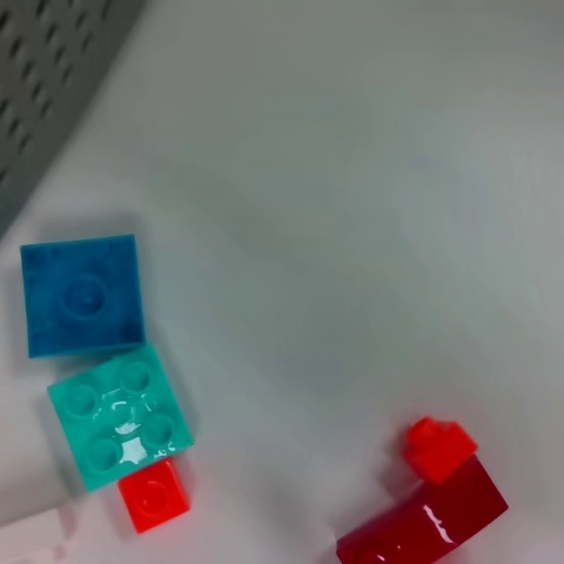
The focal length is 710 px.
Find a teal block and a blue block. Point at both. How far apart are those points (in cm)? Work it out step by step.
Teal block: pixel (120, 414), depth ≈ 19.8 cm
Blue block: pixel (84, 302), depth ≈ 20.2 cm
Difference in the image plane ≈ 3.3 cm
Depth difference = 20.2 - 19.8 = 0.4 cm
Total distance = sqrt(difference in the image plane^2 + depth difference^2) = sqrt(3.3^2 + 0.4^2) = 3.3 cm
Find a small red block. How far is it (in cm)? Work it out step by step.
Location: (154, 494)
Edges: (127, 507), (180, 483)
Size in the image = sqrt((180 - 127)^2 + (507 - 483)^2) = 58 px
Actual size ≈ 1.6 cm
Depth = focal length * actual size / size in the image = 710 * 1.6 / 58 = 19.6 cm
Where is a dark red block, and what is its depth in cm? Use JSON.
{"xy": [443, 514], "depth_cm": 20.0}
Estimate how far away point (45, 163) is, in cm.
20.0
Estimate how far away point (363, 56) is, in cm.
22.9
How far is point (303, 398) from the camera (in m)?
0.212
